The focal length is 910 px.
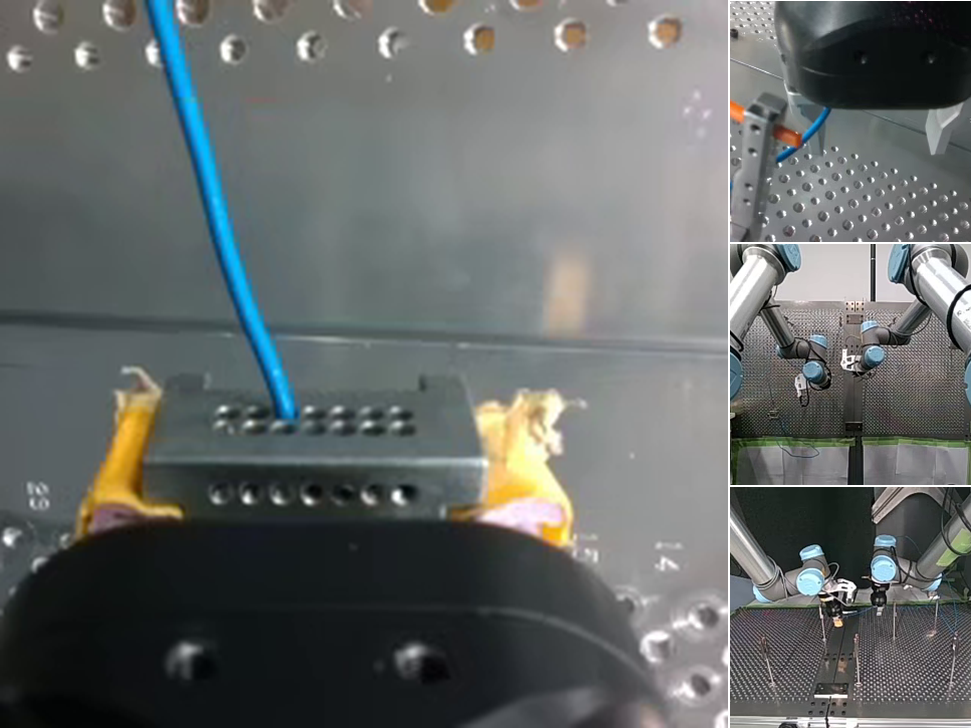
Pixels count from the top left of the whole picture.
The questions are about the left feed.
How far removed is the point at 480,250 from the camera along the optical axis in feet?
0.741

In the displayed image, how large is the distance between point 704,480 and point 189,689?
18.3 centimetres

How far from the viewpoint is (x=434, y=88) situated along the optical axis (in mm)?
221

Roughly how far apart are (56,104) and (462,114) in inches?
4.31

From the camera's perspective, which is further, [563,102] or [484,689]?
[563,102]

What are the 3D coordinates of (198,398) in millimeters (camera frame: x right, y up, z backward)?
(-22, -5, -121)

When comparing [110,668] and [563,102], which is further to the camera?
[563,102]

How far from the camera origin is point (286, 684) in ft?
0.229

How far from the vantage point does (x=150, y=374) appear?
0.838 ft

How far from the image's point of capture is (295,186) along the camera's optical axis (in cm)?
23.4

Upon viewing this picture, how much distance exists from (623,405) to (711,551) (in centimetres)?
4.2

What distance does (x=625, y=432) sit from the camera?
0.227 metres

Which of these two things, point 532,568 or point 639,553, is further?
point 639,553

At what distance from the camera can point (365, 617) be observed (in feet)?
0.252

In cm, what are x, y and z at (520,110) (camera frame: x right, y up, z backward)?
(3.6, 5.9, -21.7)

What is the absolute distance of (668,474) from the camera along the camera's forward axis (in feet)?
0.743

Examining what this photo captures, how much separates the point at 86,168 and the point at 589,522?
163mm
